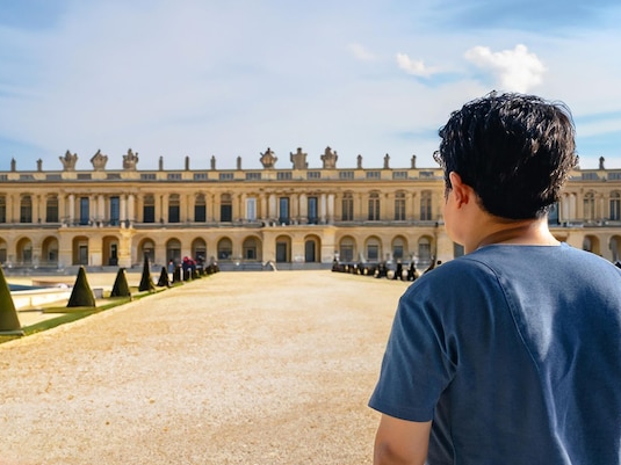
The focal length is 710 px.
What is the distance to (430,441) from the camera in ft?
5.59

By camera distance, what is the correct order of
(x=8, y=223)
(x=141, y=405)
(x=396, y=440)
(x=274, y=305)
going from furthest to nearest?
(x=8, y=223) → (x=274, y=305) → (x=141, y=405) → (x=396, y=440)

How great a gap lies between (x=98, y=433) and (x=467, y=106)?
482cm

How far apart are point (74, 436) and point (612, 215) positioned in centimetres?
6240

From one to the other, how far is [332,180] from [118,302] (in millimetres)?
42198

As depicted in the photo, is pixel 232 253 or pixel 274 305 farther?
pixel 232 253

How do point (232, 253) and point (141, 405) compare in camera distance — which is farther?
point (232, 253)

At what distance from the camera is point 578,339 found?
1.58 meters

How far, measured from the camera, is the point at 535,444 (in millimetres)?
1558

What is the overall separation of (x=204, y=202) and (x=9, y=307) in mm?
50107

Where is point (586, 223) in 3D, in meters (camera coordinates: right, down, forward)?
(23.76, -0.80, 60.26)

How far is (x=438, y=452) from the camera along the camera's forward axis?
5.56ft

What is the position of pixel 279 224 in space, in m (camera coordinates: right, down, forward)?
(-2.65, -0.69, 59.89)

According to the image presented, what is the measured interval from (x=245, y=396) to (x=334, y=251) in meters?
52.5

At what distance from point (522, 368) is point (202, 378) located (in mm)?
6740

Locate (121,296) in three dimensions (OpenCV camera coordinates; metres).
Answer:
(-5.92, 2.00, 22.29)

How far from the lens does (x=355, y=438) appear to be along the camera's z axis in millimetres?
5493

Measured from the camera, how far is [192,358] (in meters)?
9.25

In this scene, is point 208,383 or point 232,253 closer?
point 208,383

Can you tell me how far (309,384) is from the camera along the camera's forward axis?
7.59 m

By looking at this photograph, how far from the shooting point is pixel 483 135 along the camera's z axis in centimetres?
169

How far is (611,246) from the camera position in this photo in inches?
2392

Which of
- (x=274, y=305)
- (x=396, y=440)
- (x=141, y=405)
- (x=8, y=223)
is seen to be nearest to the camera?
(x=396, y=440)
